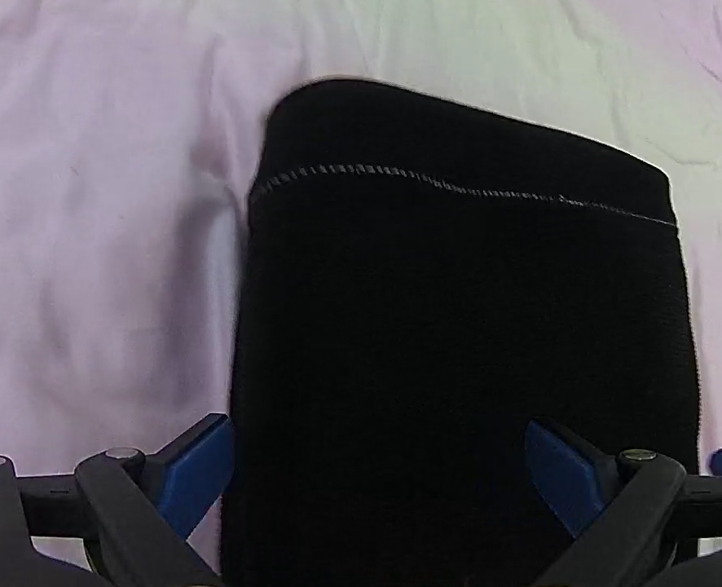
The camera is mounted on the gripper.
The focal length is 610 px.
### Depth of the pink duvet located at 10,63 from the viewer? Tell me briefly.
The pink duvet located at 10,63 lies at roughly 20.3 centimetres from the camera.

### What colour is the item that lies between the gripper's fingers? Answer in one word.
Black

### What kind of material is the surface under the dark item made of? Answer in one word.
Fabric

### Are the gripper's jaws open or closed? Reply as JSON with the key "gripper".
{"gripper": "open"}

